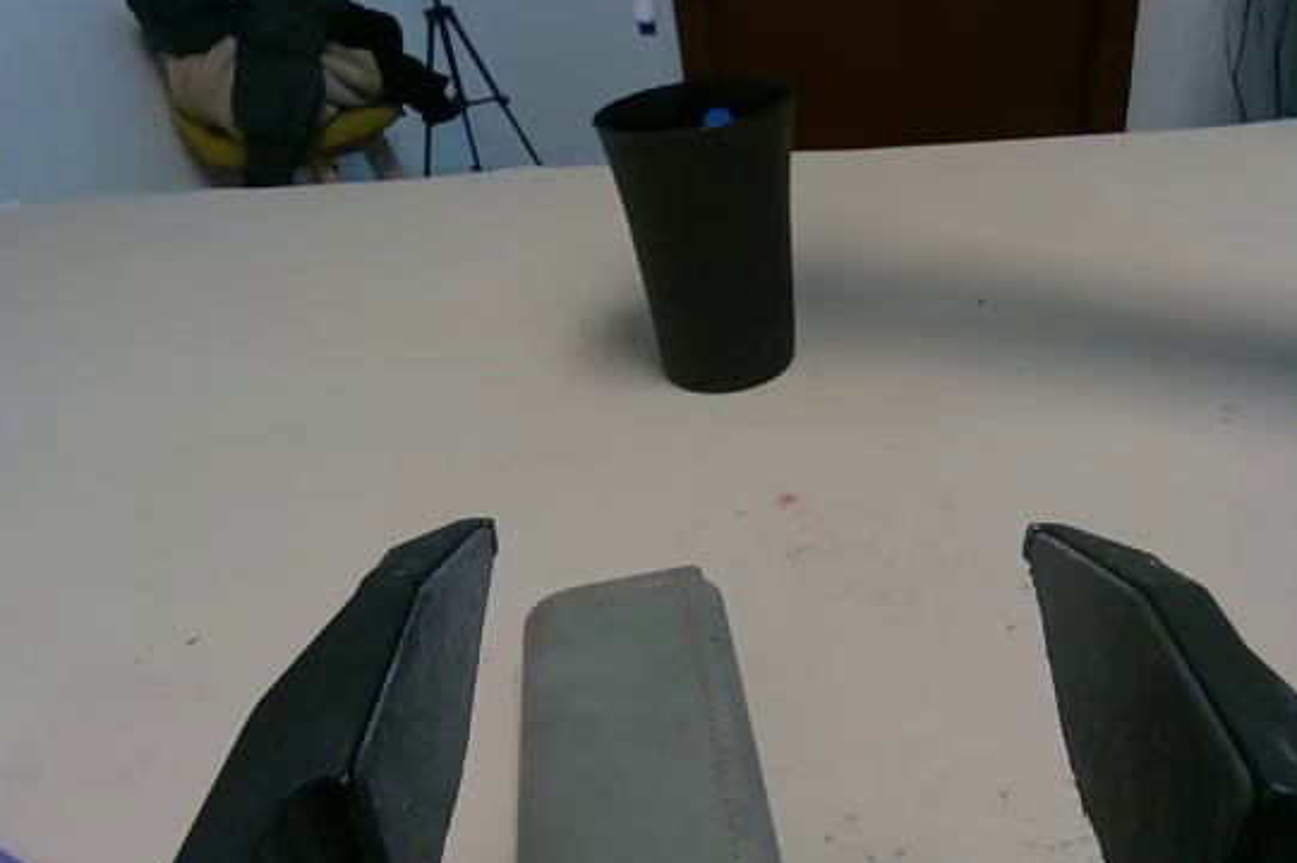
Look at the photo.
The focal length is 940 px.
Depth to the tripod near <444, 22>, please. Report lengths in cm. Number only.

212.1

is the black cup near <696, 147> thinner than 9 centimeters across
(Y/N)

Y

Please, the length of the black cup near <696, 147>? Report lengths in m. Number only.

0.132

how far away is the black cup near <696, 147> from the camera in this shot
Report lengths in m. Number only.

0.341

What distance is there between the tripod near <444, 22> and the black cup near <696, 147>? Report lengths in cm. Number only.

206.5

